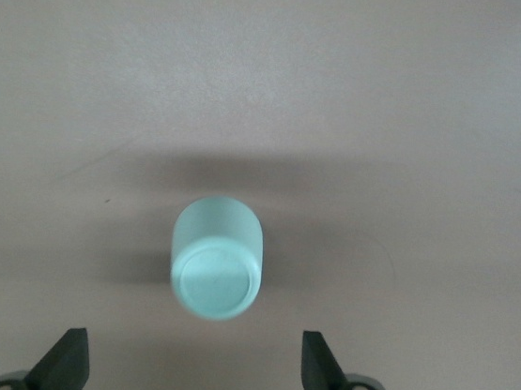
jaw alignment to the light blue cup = 8 millimeters right, 35 millimeters up.
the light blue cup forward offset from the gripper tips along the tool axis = 67 millimeters.
